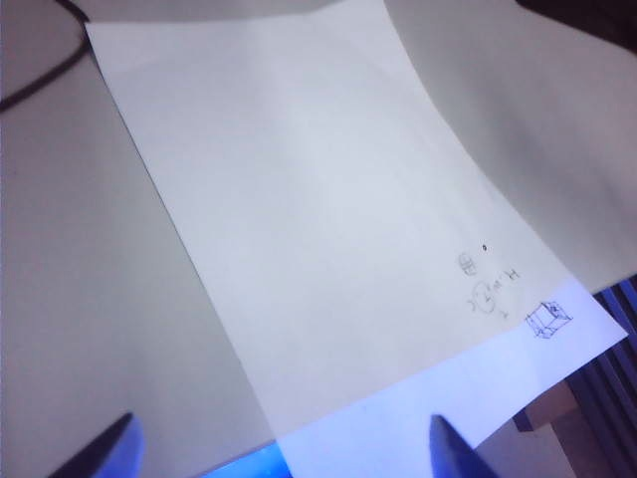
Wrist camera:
For this photo, is the spot at (58, 372) or the wrinkled paper at (327, 219) closer to the camera?
[a] the wrinkled paper at (327, 219)
[b] the spot at (58, 372)
Answer: b
What distance separates the spot at (306, 34) from the camera?
[a] 14.3 cm
[b] 31.2 cm
Answer: b
Which would the camera see as farther away: the spot at (552, 322) or the spot at (59, 202)?
[a] the spot at (59, 202)
[b] the spot at (552, 322)
Answer: b
Camera-to-spot at (218, 260) range?
[a] 12.7 cm
[b] 39.0 cm
[c] 22.2 cm
[d] 68.3 cm
Answer: c
Need depth of the spot at (384, 115) from the camera.
[a] 30.6 cm
[b] 14.8 cm
Answer: a
How far does the camera sit from the spot at (572, 417)?
[a] 55.3 cm
[b] 109.3 cm
[c] 216.1 cm
[d] 28.0 cm
Answer: b
Report the point-to-point distance between the spot at (59, 202) and the wrinkled paper at (327, 219).
[a] 2.9 cm
[b] 13.2 cm
[c] 6.2 cm
[d] 27.8 cm
Answer: b
